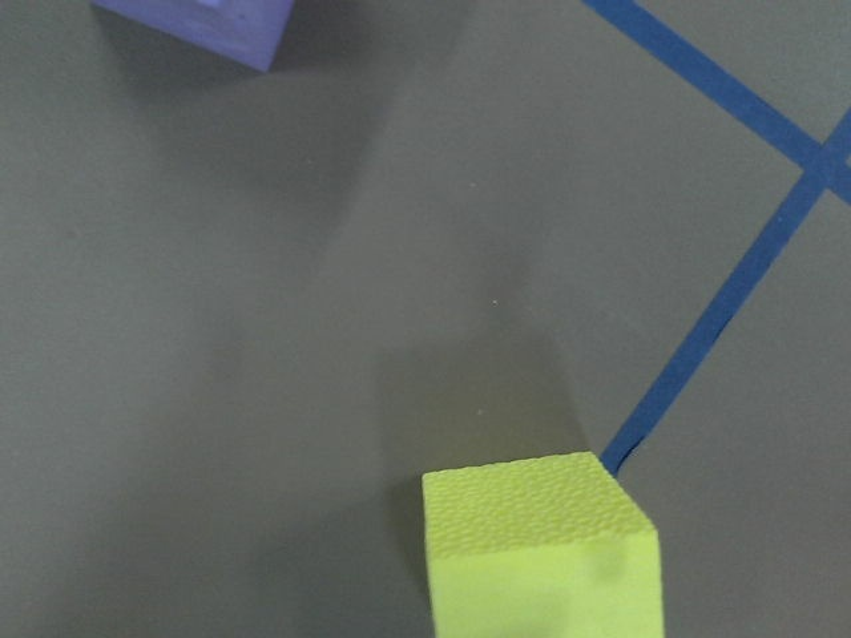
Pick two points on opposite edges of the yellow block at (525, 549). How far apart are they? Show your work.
Physical size ~ 5.9 cm
Edges: (428, 554), (657, 543)
Size in the image = sqrt((657 - 428)**2 + (554 - 543)**2) = 229 px
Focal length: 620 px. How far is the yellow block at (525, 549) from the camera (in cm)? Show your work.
Depth = focal length * physical size / size in the image = 620 * 5.9 / 229 = 16.0 cm
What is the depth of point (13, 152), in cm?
19.8
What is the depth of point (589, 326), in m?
0.213
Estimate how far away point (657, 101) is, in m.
0.203
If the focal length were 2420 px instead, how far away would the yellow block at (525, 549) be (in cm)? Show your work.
Depth = focal length * physical size / size in the image = 2420 * 5.9 / 229 = 62.3 cm
